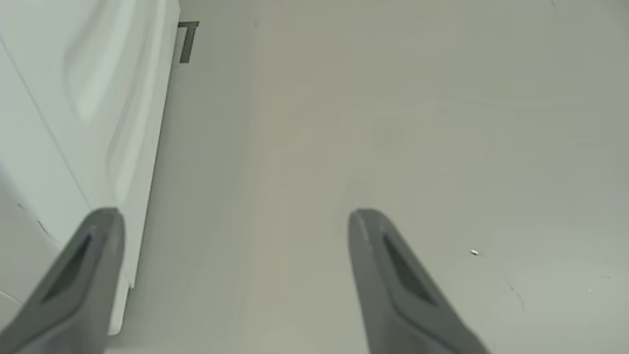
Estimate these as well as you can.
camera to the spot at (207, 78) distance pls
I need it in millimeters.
It's 691 mm away.
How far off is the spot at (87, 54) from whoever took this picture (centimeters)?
It's about 39.9 cm away.
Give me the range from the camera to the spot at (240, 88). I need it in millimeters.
That's 682 mm.
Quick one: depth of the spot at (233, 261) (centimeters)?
52.8 cm.
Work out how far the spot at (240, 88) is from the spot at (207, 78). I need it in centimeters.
About 4.4 cm, straight-line.
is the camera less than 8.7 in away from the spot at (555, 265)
no
